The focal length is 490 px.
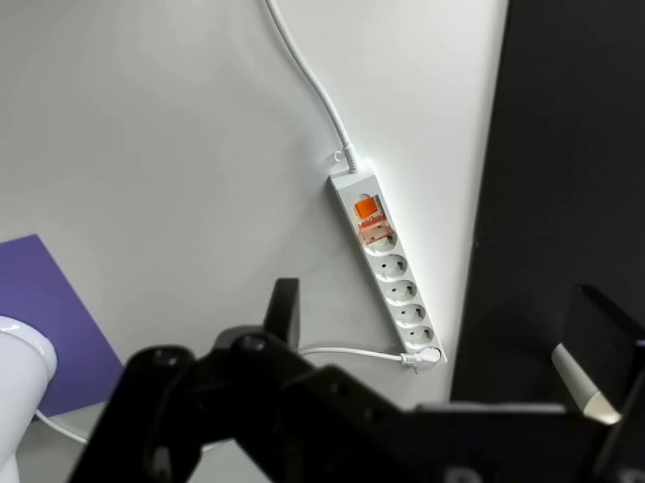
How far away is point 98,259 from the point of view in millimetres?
566

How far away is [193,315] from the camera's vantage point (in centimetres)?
62.7

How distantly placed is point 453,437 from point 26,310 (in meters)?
0.62

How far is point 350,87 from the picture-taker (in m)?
0.51

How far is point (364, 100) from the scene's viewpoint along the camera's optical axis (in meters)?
0.52

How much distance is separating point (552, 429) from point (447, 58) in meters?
0.48

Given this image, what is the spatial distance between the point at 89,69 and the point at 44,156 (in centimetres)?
10.2

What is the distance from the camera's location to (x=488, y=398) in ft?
2.63

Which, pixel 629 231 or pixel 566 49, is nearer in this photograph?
pixel 566 49

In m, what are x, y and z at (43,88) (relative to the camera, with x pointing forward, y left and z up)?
(0.466, 0.257, 0.141)

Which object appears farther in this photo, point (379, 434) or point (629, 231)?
point (629, 231)

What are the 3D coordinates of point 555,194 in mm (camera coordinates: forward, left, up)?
(614, -296, 59)

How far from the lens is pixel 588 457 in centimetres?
8.2

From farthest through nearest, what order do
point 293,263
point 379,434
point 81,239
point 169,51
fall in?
point 293,263 > point 81,239 > point 169,51 > point 379,434

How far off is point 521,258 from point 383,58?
0.34m

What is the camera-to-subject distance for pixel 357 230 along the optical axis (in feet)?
1.81

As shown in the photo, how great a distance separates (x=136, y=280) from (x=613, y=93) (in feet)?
1.95

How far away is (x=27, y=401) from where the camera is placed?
21.70 inches

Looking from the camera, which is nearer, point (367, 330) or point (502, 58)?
point (502, 58)

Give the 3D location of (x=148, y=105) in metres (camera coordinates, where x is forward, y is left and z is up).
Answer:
(0.488, 0.169, 0.133)

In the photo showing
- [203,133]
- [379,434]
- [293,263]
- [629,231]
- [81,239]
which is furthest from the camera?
[629,231]

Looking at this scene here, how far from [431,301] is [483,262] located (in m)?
0.09

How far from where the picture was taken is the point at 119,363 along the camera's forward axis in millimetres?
648
